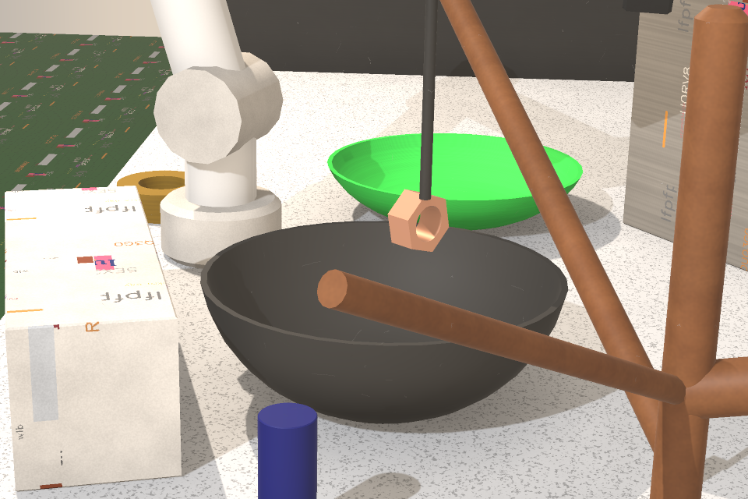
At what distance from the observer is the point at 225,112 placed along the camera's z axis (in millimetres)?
806

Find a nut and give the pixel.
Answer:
(426, 226)

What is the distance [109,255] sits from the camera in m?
0.64

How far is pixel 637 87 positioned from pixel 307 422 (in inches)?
18.36

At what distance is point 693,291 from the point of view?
0.25 meters

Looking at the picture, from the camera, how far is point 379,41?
1.38 metres

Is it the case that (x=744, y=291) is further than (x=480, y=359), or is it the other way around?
(x=744, y=291)

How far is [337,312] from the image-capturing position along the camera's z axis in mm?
728

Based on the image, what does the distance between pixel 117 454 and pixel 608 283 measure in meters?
0.33

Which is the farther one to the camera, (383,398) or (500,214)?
(500,214)

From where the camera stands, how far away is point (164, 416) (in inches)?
22.92

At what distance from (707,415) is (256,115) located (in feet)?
1.93

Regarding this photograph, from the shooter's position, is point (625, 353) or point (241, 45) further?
point (241, 45)

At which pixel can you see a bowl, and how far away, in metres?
(451, 176), 1.006 metres

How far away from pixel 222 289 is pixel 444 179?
1.159 feet

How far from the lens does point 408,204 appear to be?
0.41m

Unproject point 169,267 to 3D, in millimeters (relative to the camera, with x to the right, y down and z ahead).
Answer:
(-121, 10, 841)

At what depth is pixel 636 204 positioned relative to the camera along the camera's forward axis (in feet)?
3.04

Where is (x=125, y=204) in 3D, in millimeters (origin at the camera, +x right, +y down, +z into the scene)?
(-124, -22, 714)
